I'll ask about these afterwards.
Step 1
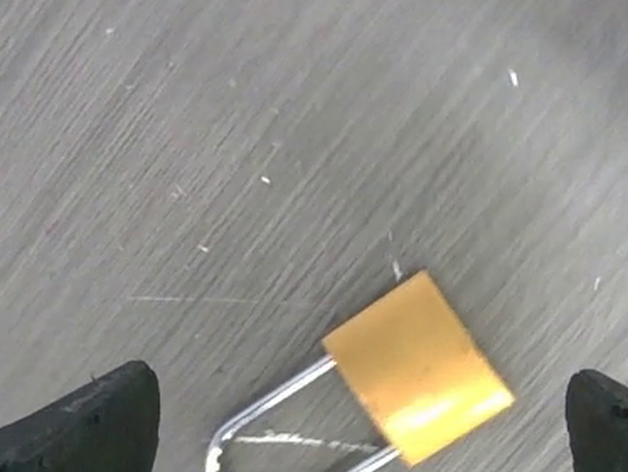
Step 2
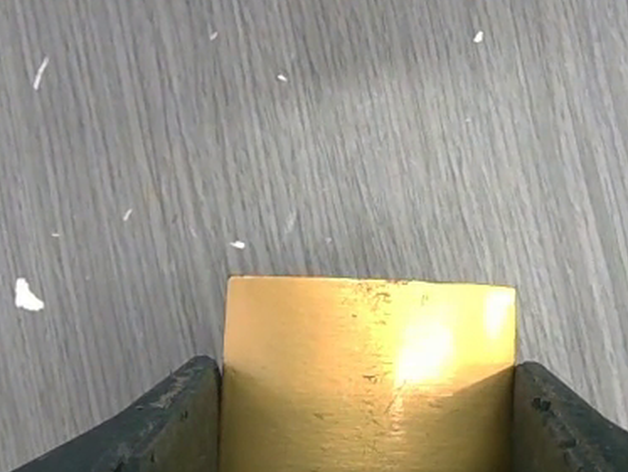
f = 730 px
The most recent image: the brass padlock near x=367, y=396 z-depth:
132 mm
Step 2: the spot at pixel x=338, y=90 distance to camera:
213 mm
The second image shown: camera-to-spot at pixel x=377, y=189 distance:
209 mm
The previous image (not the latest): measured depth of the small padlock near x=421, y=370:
246 mm
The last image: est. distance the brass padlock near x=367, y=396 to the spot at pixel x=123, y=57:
135 mm
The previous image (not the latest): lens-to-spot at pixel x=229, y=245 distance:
272 mm
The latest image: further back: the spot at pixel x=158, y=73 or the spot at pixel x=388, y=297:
the spot at pixel x=158, y=73
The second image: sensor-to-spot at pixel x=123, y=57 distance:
219 mm
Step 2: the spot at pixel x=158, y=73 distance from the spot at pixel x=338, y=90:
52 mm
